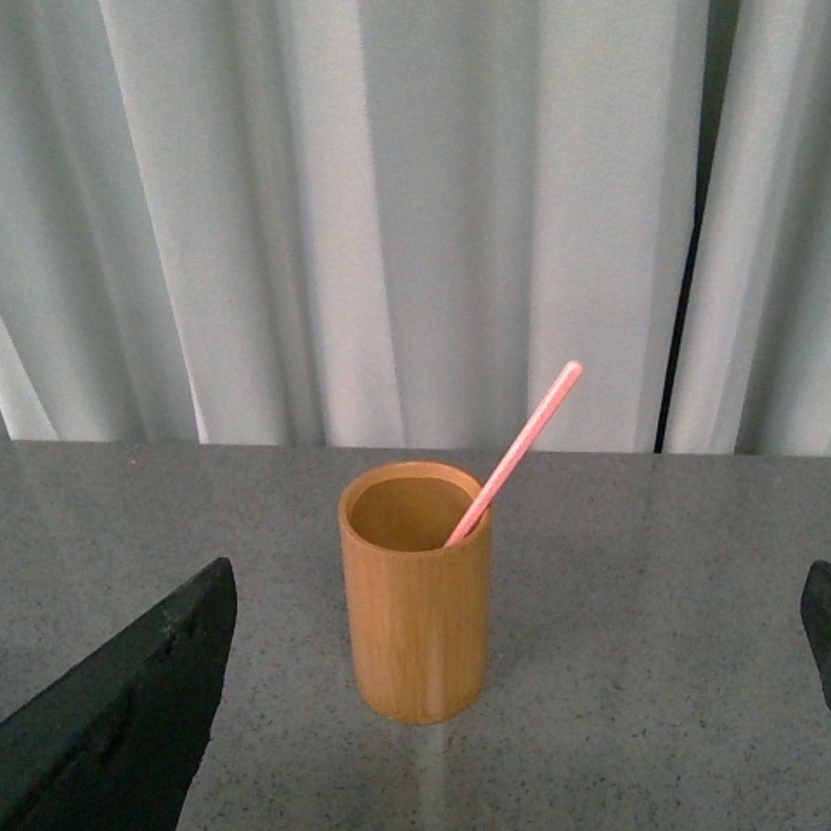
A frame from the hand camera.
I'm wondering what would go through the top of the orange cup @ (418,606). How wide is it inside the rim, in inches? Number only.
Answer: 2.8
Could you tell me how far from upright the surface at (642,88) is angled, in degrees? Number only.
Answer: 6
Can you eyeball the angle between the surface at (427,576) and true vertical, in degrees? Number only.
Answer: 1
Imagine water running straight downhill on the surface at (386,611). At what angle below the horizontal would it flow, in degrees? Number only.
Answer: 88
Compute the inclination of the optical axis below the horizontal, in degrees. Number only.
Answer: 28
